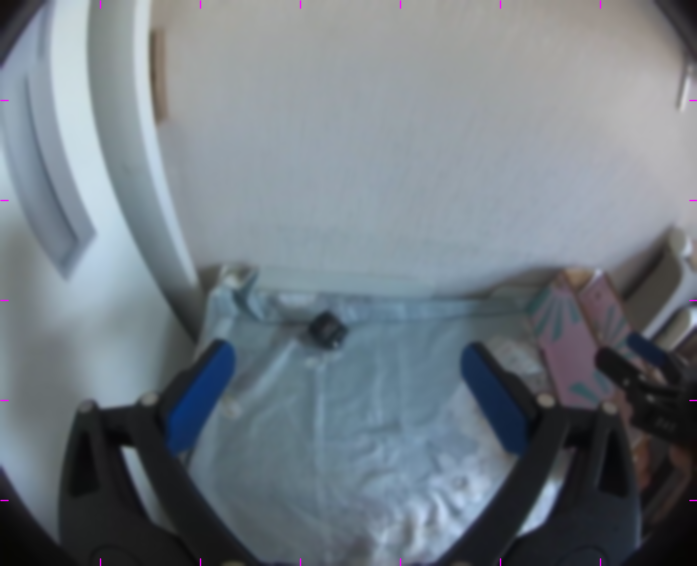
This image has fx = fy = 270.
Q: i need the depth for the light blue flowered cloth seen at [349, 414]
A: 29.3 centimeters
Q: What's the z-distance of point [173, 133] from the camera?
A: 19.0 centimeters
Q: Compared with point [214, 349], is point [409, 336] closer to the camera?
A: no
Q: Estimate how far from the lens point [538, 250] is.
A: 31.3 centimeters
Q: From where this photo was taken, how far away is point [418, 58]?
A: 15.6 centimeters
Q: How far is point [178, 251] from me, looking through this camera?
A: 28.7 centimeters
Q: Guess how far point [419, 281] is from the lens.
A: 35.8 centimeters
